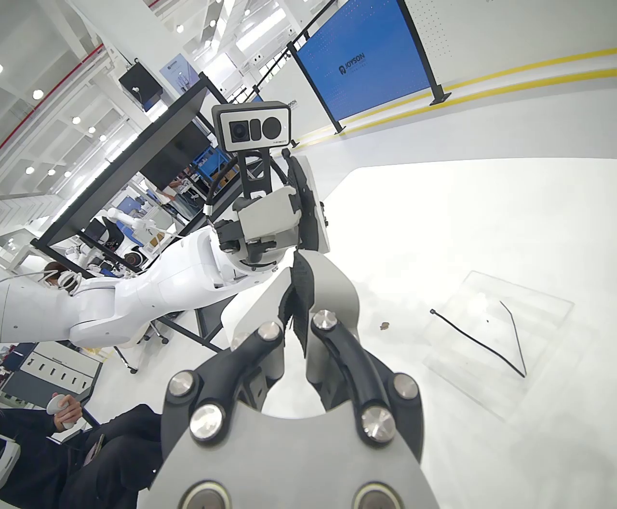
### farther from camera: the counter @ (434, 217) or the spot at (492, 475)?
the counter @ (434, 217)

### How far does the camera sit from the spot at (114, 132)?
4.271m

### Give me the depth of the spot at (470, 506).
0.169m

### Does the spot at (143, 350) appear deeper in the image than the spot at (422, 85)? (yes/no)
yes

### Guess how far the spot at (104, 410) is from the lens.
2.044m

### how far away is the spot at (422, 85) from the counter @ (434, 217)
2.234m

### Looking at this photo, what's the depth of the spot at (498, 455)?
0.179m

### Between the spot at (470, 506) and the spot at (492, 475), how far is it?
0.031m

